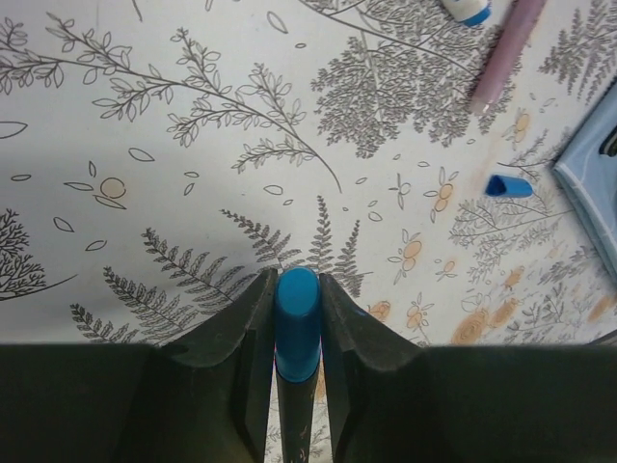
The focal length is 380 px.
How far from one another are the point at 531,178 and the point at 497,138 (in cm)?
5.6

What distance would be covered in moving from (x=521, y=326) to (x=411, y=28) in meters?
0.302

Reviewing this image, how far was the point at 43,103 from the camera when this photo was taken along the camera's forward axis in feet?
0.341

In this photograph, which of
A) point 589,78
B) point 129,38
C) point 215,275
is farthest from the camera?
point 589,78

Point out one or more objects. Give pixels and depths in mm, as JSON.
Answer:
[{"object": "small blue pen cap", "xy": [508, 186], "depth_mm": 217}]

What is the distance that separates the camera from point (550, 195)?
0.866ft

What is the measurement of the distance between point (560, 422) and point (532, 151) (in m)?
0.242

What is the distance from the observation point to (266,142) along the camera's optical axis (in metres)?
0.142

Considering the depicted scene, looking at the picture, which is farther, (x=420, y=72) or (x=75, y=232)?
(x=420, y=72)

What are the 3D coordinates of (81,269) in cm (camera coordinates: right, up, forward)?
(-7.6, -1.2, 12.9)

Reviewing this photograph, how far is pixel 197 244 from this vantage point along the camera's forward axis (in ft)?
0.482

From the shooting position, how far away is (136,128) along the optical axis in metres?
0.118

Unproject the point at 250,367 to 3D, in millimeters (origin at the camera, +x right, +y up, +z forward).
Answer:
(-9, -24, 69)

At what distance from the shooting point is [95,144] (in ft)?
0.376

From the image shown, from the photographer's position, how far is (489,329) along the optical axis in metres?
0.315

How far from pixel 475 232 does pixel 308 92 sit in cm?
15.5

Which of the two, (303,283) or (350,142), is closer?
(303,283)

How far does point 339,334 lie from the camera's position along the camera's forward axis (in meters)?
0.086
